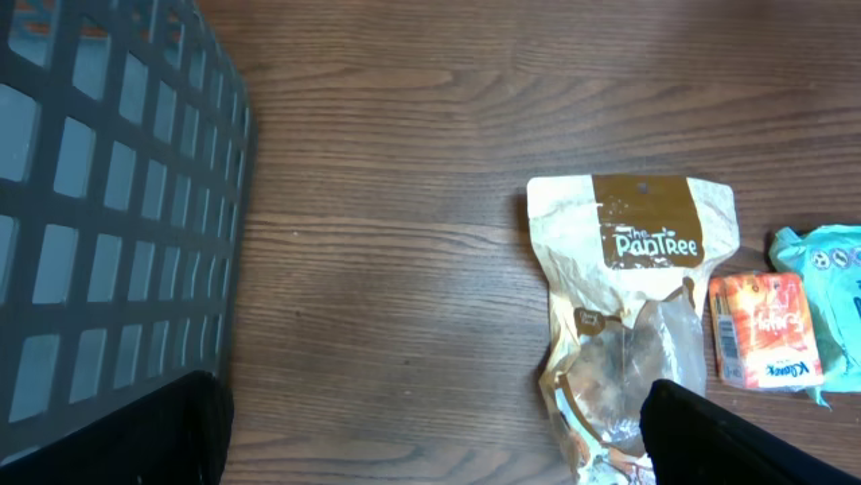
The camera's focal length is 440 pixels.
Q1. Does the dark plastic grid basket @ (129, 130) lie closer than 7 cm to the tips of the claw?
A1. no

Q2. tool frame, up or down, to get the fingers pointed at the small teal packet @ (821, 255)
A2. To aim directly at the small teal packet @ (821, 255), the end effector must shift, in its own frame, down.

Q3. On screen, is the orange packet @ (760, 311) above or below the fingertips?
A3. In the shot, the orange packet @ (760, 311) is above the fingertips.

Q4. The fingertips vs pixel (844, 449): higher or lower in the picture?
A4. In the picture, the fingertips appear higher than pixel (844, 449).

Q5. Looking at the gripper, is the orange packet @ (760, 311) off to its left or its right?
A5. Looks like right.

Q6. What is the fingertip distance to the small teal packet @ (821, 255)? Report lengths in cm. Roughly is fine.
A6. About 34 cm.

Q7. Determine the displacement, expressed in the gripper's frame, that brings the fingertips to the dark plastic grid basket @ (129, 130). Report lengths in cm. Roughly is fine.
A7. The gripper should go 12 cm left, 4 cm up and 11 cm forward.

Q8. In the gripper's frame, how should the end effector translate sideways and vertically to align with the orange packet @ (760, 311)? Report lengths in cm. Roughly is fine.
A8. In the gripper frame, pointing the fingers straight at the orange packet @ (760, 311) calls for a shift of 22 cm right and 10 cm down.

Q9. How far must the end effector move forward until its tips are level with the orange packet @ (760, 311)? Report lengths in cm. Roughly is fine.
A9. Something like 17 cm.

